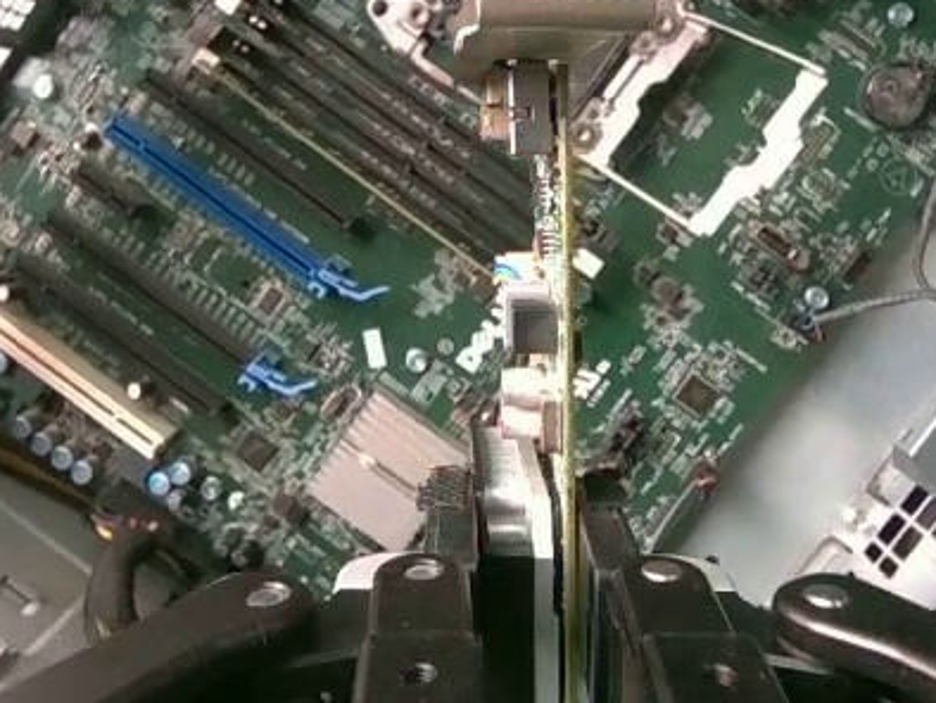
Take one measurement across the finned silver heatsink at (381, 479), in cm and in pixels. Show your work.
Real span ~ 4.5 cm
Opposite edges: (349, 525), (423, 420)
Span in pixels = sqrt((423 - 349)**2 + (525 - 420)**2) = 128 px
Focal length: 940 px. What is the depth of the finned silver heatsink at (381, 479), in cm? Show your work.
Distance = focal length * real span / span in pixels = 940 * 4.5 / 128 = 33.0 cm
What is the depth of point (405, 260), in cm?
33.2
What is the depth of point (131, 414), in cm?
32.6
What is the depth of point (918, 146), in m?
0.32
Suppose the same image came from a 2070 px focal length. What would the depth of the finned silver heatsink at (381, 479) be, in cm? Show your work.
Distance = focal length * real span / span in pixels = 2070 * 4.5 / 128 = 72.8 cm
